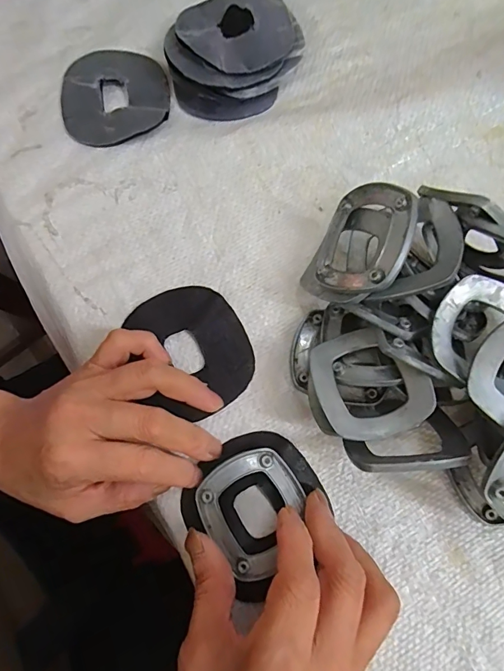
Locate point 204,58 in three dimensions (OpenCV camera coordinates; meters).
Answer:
(-0.033, -0.190, 0.290)

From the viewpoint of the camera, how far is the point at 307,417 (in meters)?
0.253

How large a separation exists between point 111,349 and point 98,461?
0.208 feet

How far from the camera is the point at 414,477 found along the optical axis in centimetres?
24.4

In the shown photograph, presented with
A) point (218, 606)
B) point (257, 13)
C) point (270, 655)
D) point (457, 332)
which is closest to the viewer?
point (270, 655)

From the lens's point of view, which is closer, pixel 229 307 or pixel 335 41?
pixel 229 307

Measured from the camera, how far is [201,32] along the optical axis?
29.8 centimetres

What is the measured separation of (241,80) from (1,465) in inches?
11.26

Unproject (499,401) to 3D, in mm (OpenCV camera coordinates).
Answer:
(117, 31, 200)

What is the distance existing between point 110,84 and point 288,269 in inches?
7.62

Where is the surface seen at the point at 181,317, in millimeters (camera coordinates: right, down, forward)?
(-45, -11, 266)

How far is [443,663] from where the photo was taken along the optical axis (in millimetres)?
221

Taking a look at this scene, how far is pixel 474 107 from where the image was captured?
0.959 feet

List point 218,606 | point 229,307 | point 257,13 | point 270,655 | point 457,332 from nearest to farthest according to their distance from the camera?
point 270,655 → point 218,606 → point 457,332 → point 229,307 → point 257,13

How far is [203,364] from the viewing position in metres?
0.262

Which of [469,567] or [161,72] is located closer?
[469,567]

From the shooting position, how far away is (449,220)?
22.3 cm

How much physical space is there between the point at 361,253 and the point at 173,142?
6.21 inches

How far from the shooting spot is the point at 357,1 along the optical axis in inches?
13.25

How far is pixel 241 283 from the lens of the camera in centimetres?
27.6

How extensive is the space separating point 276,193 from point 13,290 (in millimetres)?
529

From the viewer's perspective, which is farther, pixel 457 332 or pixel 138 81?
pixel 138 81

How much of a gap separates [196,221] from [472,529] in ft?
0.826
